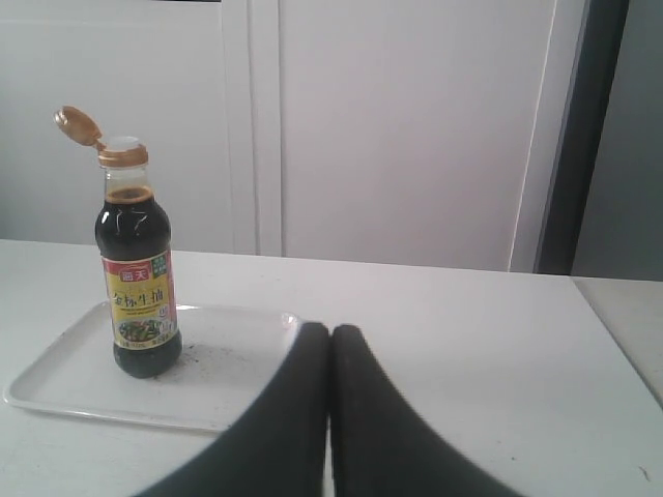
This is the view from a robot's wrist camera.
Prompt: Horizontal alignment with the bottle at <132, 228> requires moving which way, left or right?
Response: Left.

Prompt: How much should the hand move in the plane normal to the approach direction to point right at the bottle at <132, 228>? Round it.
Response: Left: 17 cm and down: 9 cm.

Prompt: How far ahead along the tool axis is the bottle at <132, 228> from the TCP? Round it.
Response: Approximately 33 cm.

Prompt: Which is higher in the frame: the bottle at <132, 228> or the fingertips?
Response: The bottle at <132, 228>.

